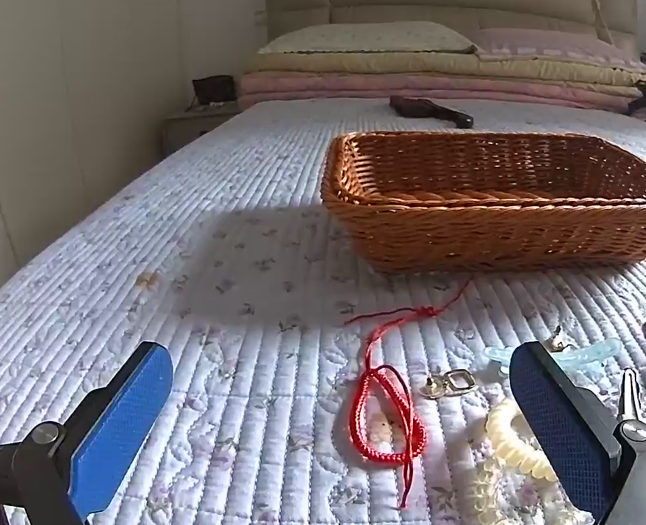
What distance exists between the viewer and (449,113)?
2.519 feet

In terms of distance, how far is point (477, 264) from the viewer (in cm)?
26.1

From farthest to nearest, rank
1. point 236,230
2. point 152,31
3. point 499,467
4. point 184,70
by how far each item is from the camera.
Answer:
1. point 184,70
2. point 152,31
3. point 236,230
4. point 499,467

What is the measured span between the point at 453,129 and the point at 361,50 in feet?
2.019

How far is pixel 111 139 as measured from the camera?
135.4cm

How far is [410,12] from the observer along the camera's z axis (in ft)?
4.838

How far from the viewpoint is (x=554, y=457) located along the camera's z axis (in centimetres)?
7.6

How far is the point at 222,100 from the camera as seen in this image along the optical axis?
1879 mm

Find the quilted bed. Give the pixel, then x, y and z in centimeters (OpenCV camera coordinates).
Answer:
[222, 303], at (-6.4, 2.7, 25.5)

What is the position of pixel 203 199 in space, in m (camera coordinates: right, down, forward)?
(-0.130, -0.066, 0.420)

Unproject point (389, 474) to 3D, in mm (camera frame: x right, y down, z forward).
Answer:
(25, 86, 145)

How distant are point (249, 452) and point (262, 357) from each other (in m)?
0.061

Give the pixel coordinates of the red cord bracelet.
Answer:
[385,424]

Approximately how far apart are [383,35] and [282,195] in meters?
1.019

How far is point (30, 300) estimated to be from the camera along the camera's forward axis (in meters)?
0.262

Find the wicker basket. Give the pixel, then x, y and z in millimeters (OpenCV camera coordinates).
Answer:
(489, 237), at (104, -14, 236)

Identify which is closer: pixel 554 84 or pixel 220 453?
pixel 220 453

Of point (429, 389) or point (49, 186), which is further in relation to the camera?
point (49, 186)

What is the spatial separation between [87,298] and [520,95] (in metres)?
1.268

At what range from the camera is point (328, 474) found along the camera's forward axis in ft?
0.485
